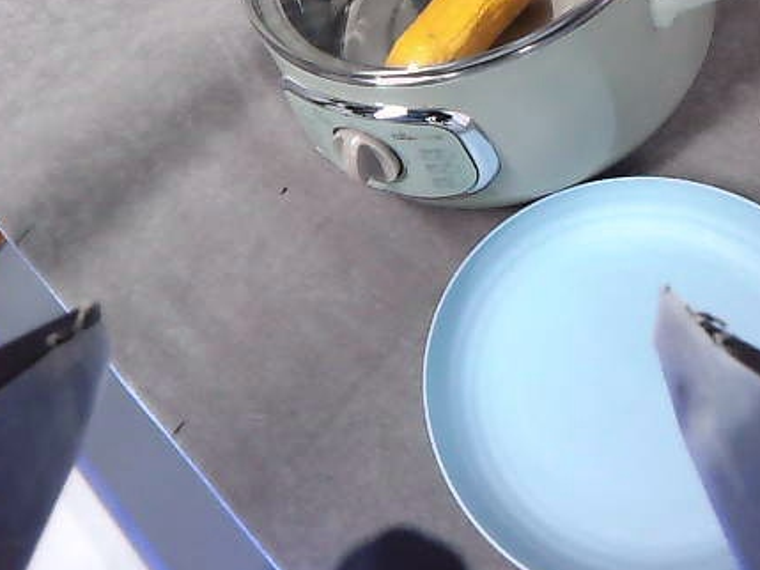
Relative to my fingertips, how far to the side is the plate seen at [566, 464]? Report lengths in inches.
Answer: It comes to 3.2 in right.
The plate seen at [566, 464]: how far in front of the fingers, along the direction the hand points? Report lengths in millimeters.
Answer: 181 mm in the pointing direction.
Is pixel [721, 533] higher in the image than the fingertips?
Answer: No.
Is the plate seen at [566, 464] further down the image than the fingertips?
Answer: Yes.
